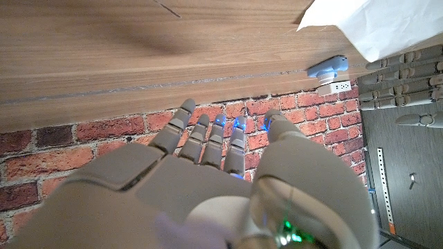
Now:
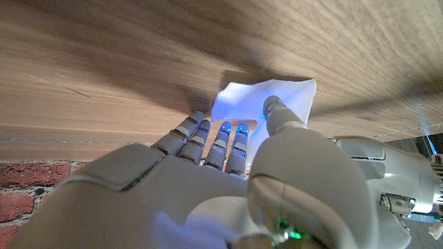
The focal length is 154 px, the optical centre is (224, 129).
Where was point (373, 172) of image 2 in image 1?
out of view
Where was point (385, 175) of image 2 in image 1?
out of view
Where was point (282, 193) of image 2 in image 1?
moved
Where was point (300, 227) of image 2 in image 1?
on the gripper
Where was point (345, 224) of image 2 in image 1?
on the gripper
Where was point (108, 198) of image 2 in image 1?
on the gripper
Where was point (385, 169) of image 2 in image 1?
out of view
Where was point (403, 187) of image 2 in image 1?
out of view
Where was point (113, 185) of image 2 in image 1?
on the gripper
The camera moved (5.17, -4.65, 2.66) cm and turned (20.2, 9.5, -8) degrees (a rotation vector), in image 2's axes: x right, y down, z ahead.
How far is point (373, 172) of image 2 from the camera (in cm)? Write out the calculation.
Match in image 1: out of view, so can't triangulate
Estimated depth ≈ 18.1 cm
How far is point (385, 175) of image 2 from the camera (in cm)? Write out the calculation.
Match in image 1: out of view, so can't triangulate
Estimated depth ≈ 17.8 cm
